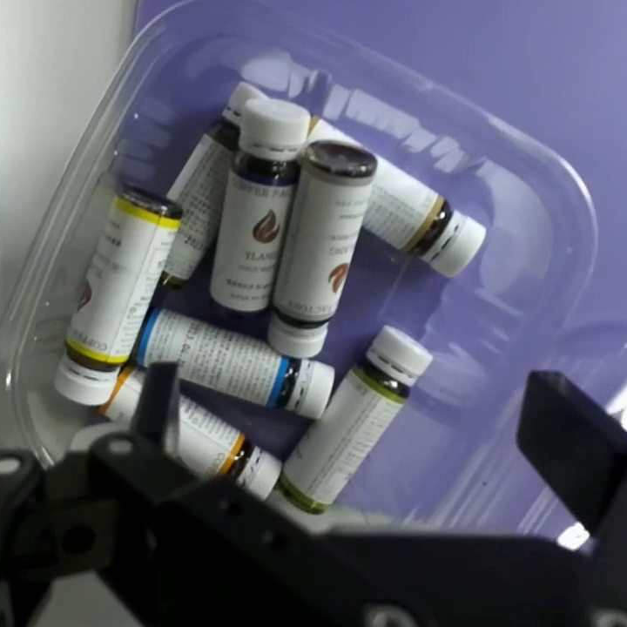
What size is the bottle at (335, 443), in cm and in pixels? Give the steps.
Actual span ≈ 7.9 cm
Edges: (292, 503), (412, 339)
Span in pixels = √((412 − 292)² + (503 − 339)²) = 203 px
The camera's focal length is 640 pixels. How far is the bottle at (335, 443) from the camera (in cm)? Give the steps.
Distance = focal length × actual span ÷ span in pixels = 640 × 7.9 ÷ 203 = 24.9 cm
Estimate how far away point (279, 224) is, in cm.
21.8
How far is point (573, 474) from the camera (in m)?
0.136
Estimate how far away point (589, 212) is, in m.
0.240
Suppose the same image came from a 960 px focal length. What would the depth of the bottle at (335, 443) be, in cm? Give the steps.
Distance = focal length × actual span ÷ span in pixels = 960 × 7.9 ÷ 203 = 37.4 cm
